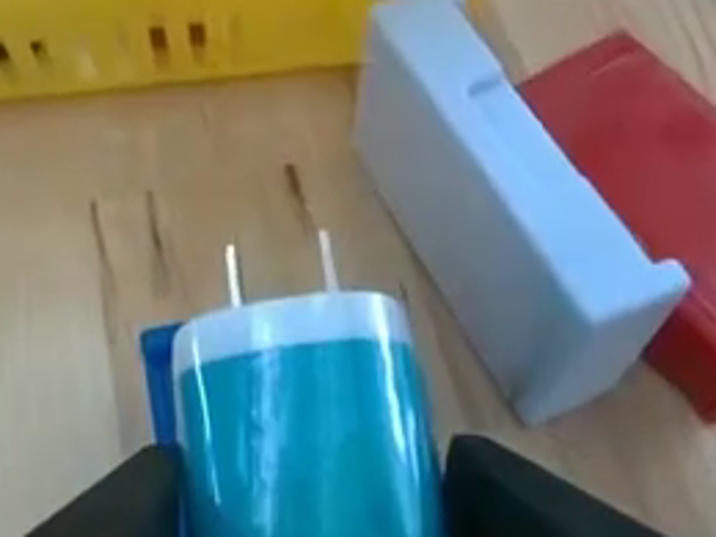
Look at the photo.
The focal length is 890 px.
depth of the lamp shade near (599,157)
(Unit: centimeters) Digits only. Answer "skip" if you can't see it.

skip

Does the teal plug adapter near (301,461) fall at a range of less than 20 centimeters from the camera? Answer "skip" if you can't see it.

Yep

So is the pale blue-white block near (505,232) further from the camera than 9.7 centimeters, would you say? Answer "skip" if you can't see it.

Yep

